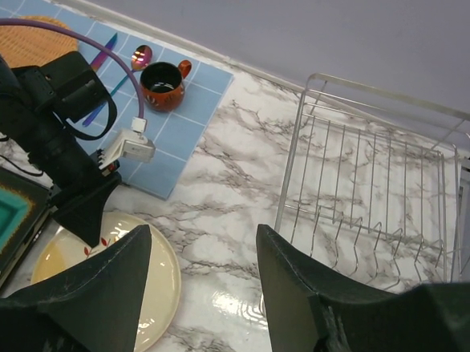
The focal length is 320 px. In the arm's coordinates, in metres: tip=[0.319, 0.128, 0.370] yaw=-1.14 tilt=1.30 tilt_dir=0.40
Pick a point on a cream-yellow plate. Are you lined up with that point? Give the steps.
Cream-yellow plate: pixel (66, 249)
Spot straight below the gripper: (192, 302)
Offset right in the image ≈ -0.192 m
Offset up in the image ≈ 0.075 m
Image right, in the arm's axes = (cos(yaw), sin(yaw)) = (cos(-1.14), sin(-1.14)) = (0.418, -0.909)
Image up, in the arm's axes = (-sin(yaw), cos(yaw)) = (0.909, 0.418)
Move = offset right × image right + offset up × image up = -0.192 × (0.418, -0.909) + 0.075 × (0.909, 0.418) = (-0.012, 0.206) m
Goal = tip + move = (0.319, 0.128) + (-0.012, 0.206) = (0.307, 0.334) m
Length of the move = √((-0.012)² + 0.206²) = 0.206 m
Lined up (within 0.02 m)? 0.206 ≥ 0.02, so no
